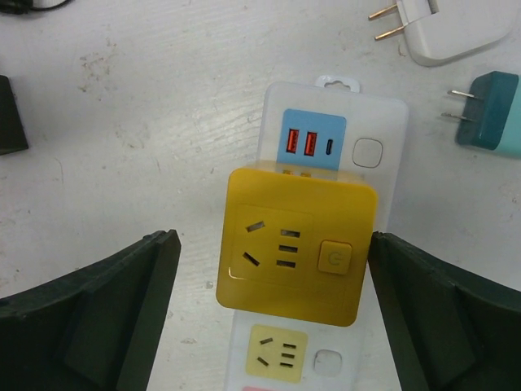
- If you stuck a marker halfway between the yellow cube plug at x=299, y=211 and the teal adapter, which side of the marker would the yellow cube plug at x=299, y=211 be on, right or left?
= left
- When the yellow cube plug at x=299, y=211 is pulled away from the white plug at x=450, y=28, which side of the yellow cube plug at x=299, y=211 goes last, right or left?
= right
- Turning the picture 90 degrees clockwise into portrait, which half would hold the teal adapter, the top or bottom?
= bottom
